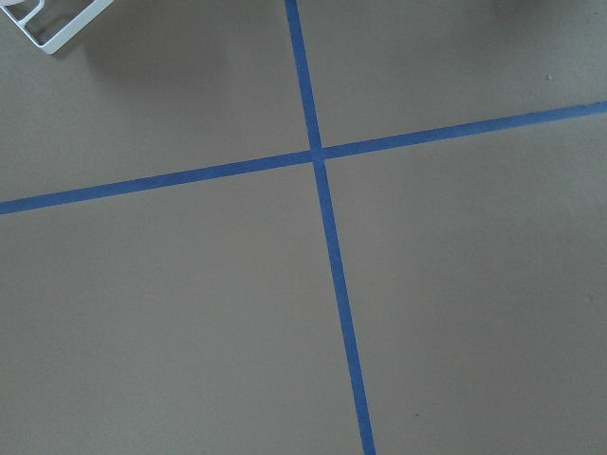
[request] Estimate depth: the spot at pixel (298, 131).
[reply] 14.4 inches
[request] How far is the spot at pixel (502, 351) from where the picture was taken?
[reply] 14.5 inches
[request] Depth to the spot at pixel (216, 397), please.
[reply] 14.3 inches
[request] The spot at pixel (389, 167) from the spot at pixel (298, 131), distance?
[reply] 3.2 inches
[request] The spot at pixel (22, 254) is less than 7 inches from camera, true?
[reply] Nope
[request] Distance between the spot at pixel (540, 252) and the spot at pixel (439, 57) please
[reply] 7.3 inches
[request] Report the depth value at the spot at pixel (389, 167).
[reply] 14.5 inches
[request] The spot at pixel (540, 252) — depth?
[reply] 14.6 inches
